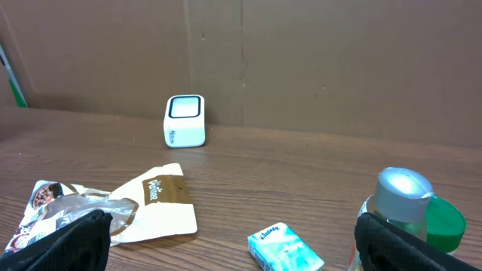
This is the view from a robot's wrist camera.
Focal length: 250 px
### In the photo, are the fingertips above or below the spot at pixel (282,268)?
Above.

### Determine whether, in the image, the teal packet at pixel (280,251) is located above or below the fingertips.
Below.

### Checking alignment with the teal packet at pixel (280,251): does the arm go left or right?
Right.

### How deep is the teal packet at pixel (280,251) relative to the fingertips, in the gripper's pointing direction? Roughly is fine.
Roughly 0.12 m.

